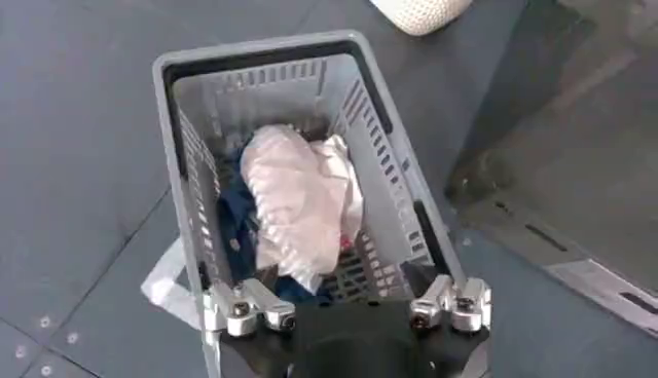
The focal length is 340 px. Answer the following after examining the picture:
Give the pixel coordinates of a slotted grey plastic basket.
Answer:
(194,82)

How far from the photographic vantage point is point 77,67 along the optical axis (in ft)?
1.708

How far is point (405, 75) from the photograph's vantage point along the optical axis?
22.82 inches

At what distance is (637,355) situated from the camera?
1.508ft

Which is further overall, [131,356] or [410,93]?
[410,93]

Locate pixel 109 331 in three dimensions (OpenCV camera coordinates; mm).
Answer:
(-259, 169, 401)

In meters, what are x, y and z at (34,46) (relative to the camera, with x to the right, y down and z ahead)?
(-0.455, -0.222, 0.526)

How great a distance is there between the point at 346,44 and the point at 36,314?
18.72 inches

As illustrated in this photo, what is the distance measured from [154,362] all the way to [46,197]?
0.860 ft

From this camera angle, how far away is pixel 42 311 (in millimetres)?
402

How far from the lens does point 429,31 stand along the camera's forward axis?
60.1 centimetres

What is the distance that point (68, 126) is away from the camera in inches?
19.11

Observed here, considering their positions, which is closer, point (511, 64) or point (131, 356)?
point (131, 356)

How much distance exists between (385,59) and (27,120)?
0.556 meters

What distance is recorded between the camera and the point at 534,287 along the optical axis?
0.480 meters

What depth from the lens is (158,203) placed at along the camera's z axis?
459 mm

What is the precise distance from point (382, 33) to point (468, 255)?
408 mm
